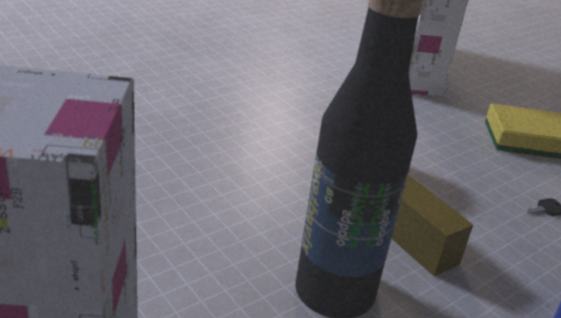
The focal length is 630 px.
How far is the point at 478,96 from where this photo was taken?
76.6 cm

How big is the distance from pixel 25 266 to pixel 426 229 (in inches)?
12.46

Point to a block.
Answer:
[430, 229]

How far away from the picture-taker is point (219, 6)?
0.93 meters

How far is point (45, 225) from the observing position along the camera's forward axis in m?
0.23

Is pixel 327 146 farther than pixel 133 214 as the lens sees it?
Yes

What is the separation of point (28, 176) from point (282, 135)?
1.415 feet

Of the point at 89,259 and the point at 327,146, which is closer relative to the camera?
the point at 89,259

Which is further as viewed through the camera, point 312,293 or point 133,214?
point 312,293

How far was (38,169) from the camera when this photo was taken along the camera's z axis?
21.4 centimetres

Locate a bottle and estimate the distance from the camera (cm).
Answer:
(363, 157), 36.4 cm

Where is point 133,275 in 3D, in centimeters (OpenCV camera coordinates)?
(-7.4, 5.9, 32.0)

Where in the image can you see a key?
[548,207]

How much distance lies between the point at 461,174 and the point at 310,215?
25.3 cm

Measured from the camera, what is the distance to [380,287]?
46.7 centimetres

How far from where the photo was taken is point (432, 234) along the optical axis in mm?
473

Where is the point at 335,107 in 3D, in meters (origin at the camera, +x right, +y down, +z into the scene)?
(0.033, -0.031, 0.372)

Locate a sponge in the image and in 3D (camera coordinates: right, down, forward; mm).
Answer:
[538, 133], at (270, -27, 647)

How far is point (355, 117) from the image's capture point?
360 millimetres

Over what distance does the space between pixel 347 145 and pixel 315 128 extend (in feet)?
0.96

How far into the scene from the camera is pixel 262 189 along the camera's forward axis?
0.56 metres
